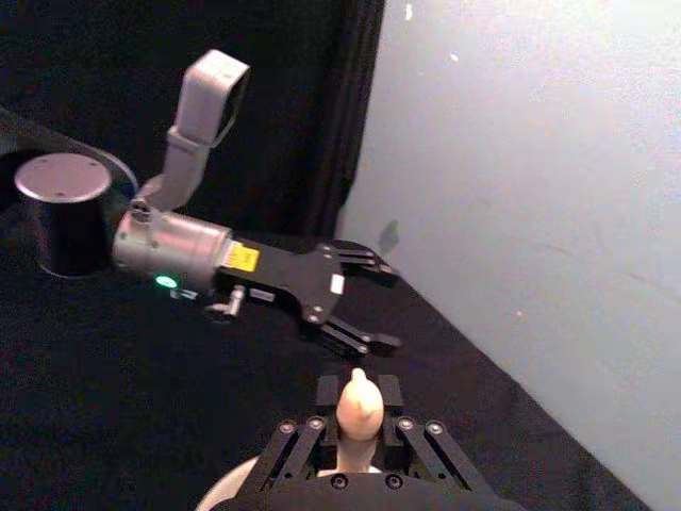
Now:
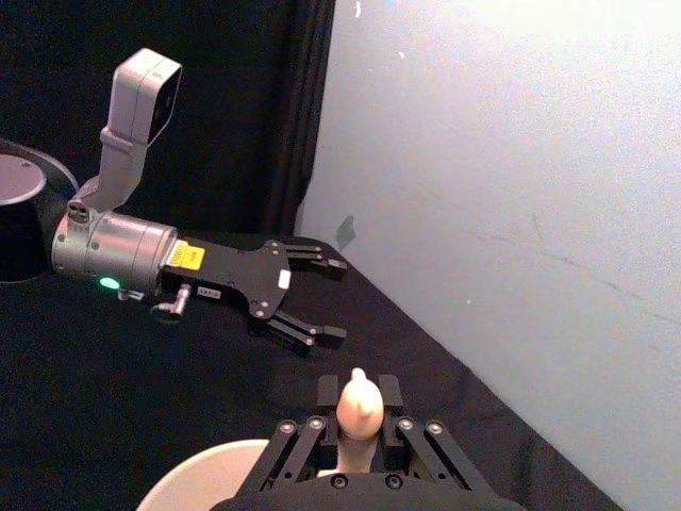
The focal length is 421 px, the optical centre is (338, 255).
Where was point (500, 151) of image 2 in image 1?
[560, 158]
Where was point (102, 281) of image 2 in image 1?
[159, 279]
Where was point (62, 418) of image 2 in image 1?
[116, 411]
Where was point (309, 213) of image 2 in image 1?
[350, 216]
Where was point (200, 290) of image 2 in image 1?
[253, 291]
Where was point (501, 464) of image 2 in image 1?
[555, 489]
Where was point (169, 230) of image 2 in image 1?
[225, 231]
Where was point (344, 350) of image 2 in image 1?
[388, 358]
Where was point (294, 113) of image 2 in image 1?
[340, 116]
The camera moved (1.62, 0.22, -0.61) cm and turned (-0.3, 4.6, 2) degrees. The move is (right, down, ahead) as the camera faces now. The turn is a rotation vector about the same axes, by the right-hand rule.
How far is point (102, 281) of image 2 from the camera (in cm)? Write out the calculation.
Match in image 1: (159, 279)
Lens distortion: small
Corrected for the turn = (159, 279) rotated by (0.3, -4.6, -2) degrees = (119, 285)
Parallax in x = 119 - 102 = 17 px
Pixels from centre = 119 - 338 = -219 px
Depth = (focal length × move right - pixels from centre × move ahead) / parallax = (421 × 1.62 - (-219) × (-0.61)) / 17 = (682.02 - 133.59) / 17 = 548.43 / 17 = 32.3 cm
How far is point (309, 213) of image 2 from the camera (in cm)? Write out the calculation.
Match in image 1: (350, 216)
Lens distortion: small
Corrected for the turn = (350, 216) rotated by (0.3, -4.6, -2) degrees = (315, 214)
Parallax in x = 315 - 309 = 6 px, too small to triangulate
Estimated depth ≈ 97.5 cm
